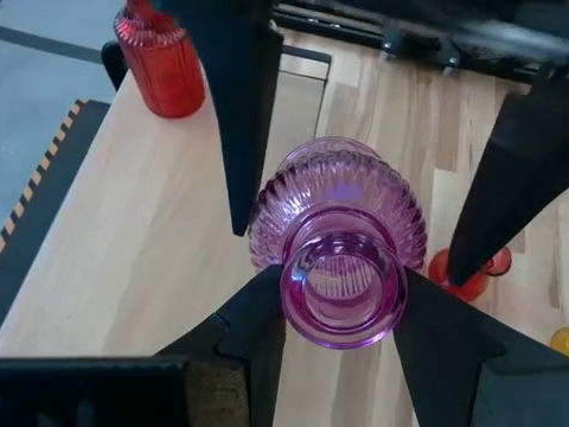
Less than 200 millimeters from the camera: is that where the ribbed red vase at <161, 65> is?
No.
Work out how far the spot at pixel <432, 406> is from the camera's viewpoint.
76 millimeters.
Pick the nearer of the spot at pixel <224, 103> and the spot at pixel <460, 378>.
The spot at pixel <460, 378>.
